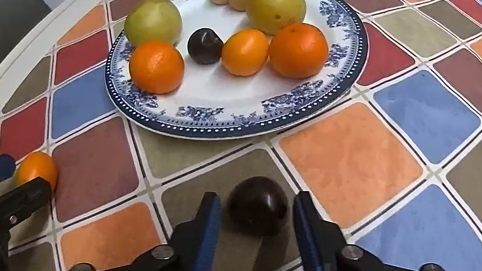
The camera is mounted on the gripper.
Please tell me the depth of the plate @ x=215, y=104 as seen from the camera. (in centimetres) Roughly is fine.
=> The plate @ x=215, y=104 sits about 18cm away.
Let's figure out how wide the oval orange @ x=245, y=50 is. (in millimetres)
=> Roughly 31mm.
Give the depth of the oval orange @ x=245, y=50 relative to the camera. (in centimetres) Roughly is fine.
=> Around 18cm.
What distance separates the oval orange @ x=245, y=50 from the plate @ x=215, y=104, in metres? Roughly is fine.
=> About 0.04m, straight-line.
